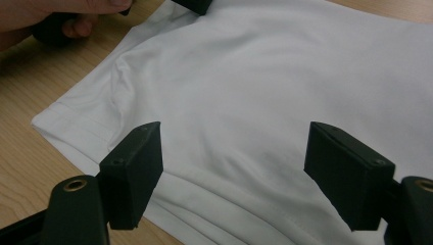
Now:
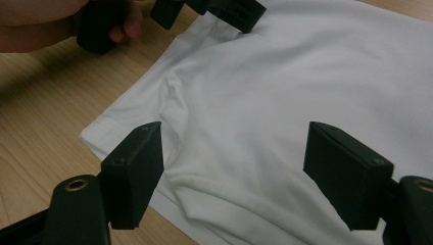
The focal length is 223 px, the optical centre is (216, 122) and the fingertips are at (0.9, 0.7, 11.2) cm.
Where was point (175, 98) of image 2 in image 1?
[123, 81]
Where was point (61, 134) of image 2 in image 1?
[14, 123]
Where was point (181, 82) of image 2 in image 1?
[130, 67]
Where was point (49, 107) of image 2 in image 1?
[3, 99]
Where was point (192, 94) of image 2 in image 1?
[143, 80]
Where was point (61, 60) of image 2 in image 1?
[19, 54]
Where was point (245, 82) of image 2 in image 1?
[193, 66]
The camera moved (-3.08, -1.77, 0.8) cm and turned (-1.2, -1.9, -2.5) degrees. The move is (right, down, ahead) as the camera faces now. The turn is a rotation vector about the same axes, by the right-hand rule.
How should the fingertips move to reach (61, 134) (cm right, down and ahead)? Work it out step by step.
In image 1: (14, 123)
Lens distortion: small
Without the rotation = (14, 123) rotated by (1.2, 1.9, 2.5) degrees = (27, 110)
Parallax in x = 27 - 61 = -34 px
Pixels from centre = 27 - 216 = -189 px
Depth = (focal length × move right - pixels from centre × move ahead) / parallax = (223 × (-3.08) - (-189) × 0.8) / (-34) = (-686.84 - (-151.2)) / (-34) = -535.64 / (-34) = 15.8 cm
Right of the camera = (x - centre x) × depth / focal length = (61 - 216) × 15.8 / 223 = -11.0 cm
Down from the camera = (y - centre y) × depth / focal length = (134 - 122) × 15.8 / 223 = 0.9 cm
From the fingertips = (right, down, depth) - fingertips = (-11.0, 0.9, 15.8) - (0.9, 0.7, 11.2) = (-11.9, 0.2, 4.6) cm
Would closing now pinch that exact spot? no
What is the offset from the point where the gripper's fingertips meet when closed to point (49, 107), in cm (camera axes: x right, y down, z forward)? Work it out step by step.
In image 1: (3, 99)
Lens distortion: small
Without the rotation = (3, 99) rotated by (1.2, 1.9, 2.5) degrees = (17, 86)
Parallax in x = 17 - 49 = -32 px
Pixels from centre = 17 - 216 = -199 px
Depth = (focal length × move right - pixels from centre × move ahead) / parallax = (223 × (-3.08) - (-199) × 0.8) / (-32) = (-686.84 - (-159.2)) / (-32) = -527.64 / (-32) = 16.5 cm
Right of the camera = (x - centre x) × depth / focal length = (49 - 216) × 16.5 / 223 = -12.4 cm
Down from the camera = (y - centre y) × depth / focal length = (107 - 122) × 16.5 / 223 = -1.1 cm
From the fingertips = (right, down, depth) - fingertips = (-12.4, -1.1, 16.5) - (0.9, 0.7, 11.2) = (-13.3, -1.8, 5.3) cm
Would closing now pinch that exact spot? no
